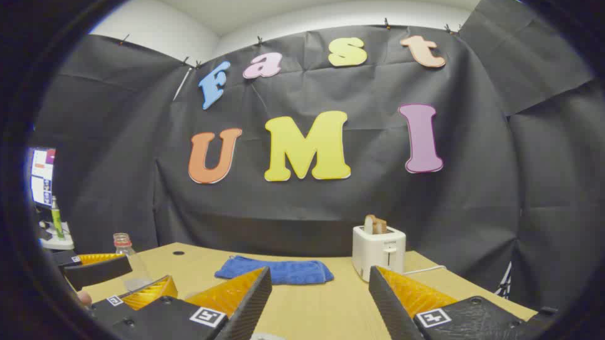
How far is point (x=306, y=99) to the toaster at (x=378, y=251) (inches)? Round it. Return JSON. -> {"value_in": 31}
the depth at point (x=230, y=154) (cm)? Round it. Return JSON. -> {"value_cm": 98}
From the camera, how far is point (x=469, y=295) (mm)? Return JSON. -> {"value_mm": 278}
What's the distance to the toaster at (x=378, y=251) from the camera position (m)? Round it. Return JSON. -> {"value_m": 0.46}
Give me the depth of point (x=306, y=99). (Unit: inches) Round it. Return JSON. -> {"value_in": 36}
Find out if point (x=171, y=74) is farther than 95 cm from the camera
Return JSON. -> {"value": true}
